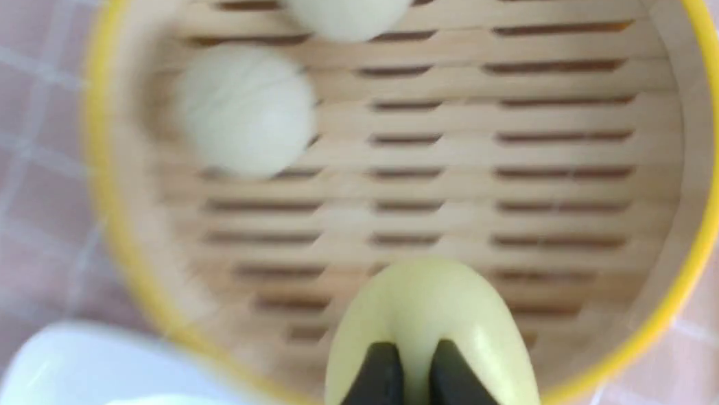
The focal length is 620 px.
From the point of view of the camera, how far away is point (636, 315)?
23.0 cm

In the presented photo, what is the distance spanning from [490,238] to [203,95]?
130mm

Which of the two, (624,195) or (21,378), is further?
(21,378)

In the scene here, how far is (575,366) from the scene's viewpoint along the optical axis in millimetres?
231

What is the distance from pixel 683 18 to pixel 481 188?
9.6cm

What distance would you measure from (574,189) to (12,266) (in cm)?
27.9

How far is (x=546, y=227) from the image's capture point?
0.817 ft

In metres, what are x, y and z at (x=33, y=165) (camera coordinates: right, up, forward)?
(-0.164, 0.019, 0.324)

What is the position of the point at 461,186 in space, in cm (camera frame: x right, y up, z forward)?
(4.2, 0.7, 25.6)

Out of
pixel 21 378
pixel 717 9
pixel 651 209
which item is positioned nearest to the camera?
pixel 651 209

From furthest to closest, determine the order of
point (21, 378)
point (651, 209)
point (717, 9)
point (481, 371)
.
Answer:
point (21, 378) > point (717, 9) > point (651, 209) > point (481, 371)

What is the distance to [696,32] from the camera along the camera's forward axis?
0.224 meters

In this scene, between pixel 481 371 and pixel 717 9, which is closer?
pixel 481 371

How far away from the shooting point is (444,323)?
0.375 feet

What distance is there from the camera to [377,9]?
0.848 ft

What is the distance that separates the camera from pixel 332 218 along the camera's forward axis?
267 mm

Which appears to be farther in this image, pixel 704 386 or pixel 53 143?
pixel 53 143

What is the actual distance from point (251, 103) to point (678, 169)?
0.169 metres

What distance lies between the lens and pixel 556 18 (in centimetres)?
25.2

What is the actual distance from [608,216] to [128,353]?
232mm

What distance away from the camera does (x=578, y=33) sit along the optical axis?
250 mm

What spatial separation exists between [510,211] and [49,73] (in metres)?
0.236

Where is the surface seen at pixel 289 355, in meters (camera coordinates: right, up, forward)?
(-0.030, -0.066, 0.267)
